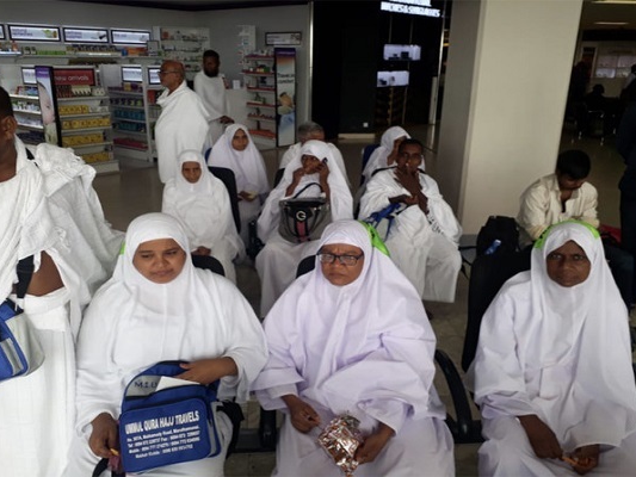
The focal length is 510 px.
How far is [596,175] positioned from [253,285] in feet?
19.9

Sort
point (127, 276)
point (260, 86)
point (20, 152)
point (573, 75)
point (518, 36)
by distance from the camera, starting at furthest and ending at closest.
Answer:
point (573, 75) → point (260, 86) → point (518, 36) → point (127, 276) → point (20, 152)

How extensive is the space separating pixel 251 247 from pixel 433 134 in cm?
895

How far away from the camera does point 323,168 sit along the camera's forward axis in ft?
11.8

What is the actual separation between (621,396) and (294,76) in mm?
8709

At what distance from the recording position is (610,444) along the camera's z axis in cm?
166

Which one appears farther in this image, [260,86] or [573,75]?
[573,75]

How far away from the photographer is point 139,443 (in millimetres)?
1464

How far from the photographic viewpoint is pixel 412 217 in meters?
3.43

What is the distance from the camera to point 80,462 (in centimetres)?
167

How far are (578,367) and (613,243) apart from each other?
1651 mm

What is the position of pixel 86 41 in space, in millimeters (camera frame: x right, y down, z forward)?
(-4960, -4230, 10794)

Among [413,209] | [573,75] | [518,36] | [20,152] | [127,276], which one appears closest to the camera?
[20,152]

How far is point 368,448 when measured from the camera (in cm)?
165

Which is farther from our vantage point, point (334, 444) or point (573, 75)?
point (573, 75)

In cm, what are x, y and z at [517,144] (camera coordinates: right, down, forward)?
(179, -84, 464)

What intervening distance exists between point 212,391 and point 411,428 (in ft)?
2.27

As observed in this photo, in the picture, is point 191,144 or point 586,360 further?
point 191,144

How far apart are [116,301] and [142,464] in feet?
1.76

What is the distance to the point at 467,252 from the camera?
3.51m

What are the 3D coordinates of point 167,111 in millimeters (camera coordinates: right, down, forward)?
(-1391, -1175, 4678)

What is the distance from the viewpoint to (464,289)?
407cm

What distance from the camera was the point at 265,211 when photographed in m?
3.63
